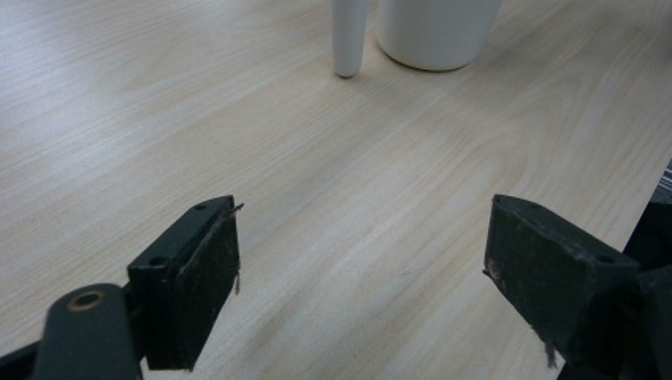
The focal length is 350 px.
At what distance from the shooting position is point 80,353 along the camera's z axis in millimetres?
50

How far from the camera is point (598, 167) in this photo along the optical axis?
6.75 inches

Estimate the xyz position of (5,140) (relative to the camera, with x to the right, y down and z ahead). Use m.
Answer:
(-0.166, -0.025, 0.172)

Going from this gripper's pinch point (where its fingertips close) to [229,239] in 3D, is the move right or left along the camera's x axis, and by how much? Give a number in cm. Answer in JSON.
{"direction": "left", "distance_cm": 3.8}

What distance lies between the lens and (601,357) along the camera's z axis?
0.064 metres

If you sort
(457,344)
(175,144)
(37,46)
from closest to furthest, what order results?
(457,344) → (175,144) → (37,46)

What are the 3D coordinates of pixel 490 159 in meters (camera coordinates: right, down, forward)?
(0.078, -0.016, 0.173)

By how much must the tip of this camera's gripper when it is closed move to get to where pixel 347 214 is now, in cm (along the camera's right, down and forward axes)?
(-0.4, 0.3, 3.7)

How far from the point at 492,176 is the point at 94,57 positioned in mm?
247

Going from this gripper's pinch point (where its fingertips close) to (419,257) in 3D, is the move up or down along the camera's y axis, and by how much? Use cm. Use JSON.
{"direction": "down", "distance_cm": 2.0}

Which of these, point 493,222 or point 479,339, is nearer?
point 493,222

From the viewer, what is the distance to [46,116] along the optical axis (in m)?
0.183

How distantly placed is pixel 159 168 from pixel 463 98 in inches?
6.66

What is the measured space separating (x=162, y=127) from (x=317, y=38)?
0.120m

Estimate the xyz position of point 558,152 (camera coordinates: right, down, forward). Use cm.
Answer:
(11.5, -1.9, 17.7)

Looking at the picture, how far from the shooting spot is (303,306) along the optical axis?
0.126 m

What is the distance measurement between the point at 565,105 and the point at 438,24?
3.51 inches

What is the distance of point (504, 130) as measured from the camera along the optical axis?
0.609ft

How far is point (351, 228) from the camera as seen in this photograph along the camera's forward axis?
14.7 cm

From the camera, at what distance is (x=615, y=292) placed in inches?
2.40

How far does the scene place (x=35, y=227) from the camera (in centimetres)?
14.3

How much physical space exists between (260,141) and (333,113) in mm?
44

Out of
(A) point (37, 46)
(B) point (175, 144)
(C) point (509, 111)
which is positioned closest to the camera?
(B) point (175, 144)

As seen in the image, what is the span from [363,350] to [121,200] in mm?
122

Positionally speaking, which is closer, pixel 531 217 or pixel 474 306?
pixel 531 217

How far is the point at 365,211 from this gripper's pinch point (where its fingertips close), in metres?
0.039
